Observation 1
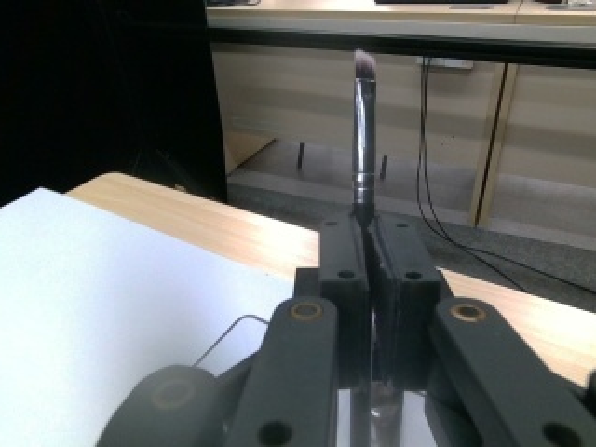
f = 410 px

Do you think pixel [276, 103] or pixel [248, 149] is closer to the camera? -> Pixel [276, 103] is the nearer one.
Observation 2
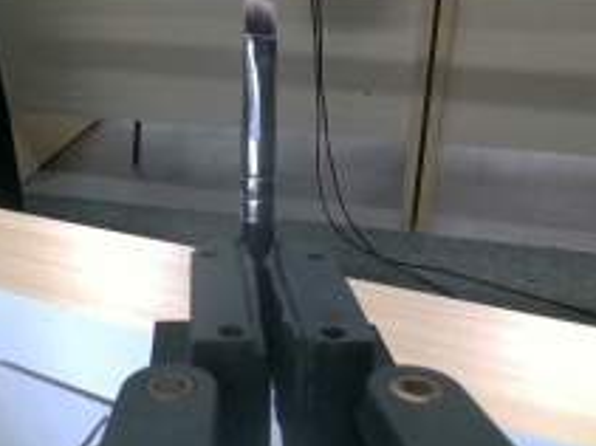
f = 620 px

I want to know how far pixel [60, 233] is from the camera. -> About 0.44 m from the camera.
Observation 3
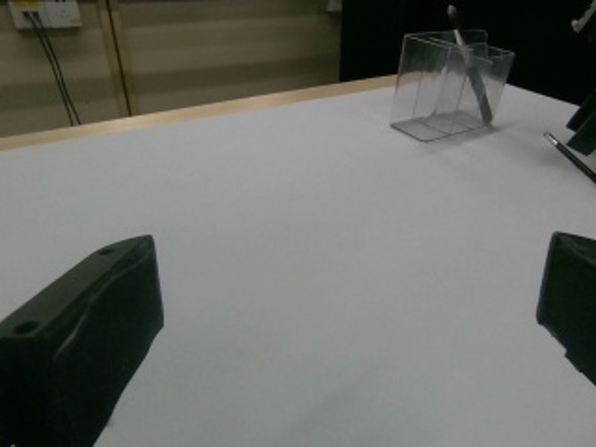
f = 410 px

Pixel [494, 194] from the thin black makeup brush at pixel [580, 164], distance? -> Straight line: 0.13 m.
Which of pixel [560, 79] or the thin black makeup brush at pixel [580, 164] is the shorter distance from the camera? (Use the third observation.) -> The thin black makeup brush at pixel [580, 164] is in front.
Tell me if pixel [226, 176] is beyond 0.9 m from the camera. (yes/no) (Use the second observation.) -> Yes
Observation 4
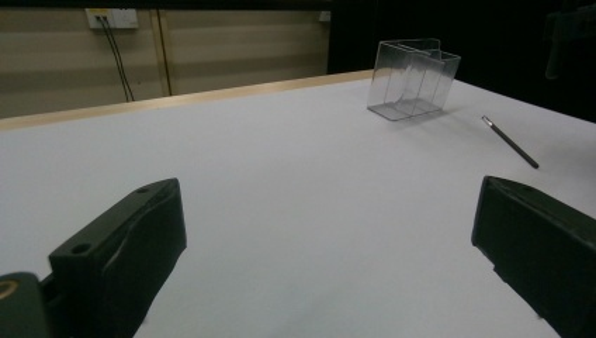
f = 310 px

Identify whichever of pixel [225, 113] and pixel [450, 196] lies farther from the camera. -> Looks like pixel [225, 113].
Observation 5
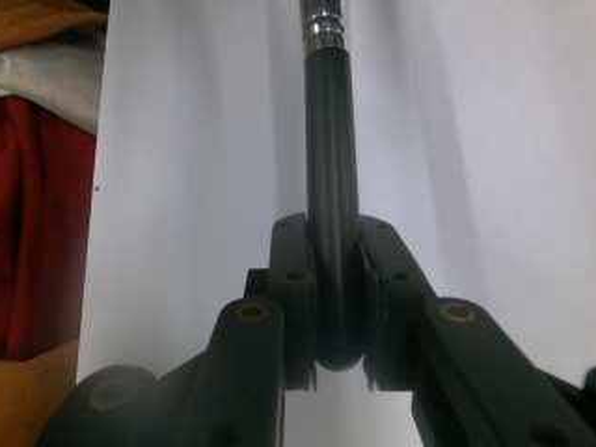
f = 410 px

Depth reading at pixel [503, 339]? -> I'd say 0.06 m.
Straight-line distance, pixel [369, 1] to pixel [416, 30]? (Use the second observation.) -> Best guess: 0.11 m.
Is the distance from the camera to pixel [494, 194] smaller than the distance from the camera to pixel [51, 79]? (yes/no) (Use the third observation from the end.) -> Yes
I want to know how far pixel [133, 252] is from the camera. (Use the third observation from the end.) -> It's roughly 0.08 m from the lens.
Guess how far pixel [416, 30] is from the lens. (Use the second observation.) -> Somewhere near 1.27 m.
